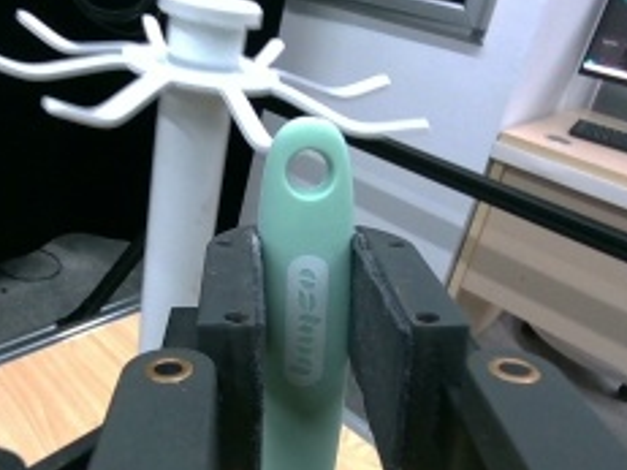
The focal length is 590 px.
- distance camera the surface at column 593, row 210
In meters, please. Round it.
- 1.36 m
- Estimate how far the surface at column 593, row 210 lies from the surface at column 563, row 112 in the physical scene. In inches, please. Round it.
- 20 in
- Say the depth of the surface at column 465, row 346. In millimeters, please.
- 77 mm
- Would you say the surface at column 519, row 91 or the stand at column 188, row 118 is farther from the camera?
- the surface at column 519, row 91
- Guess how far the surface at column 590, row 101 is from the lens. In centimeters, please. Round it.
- 189 cm
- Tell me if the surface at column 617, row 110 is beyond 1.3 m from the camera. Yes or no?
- yes
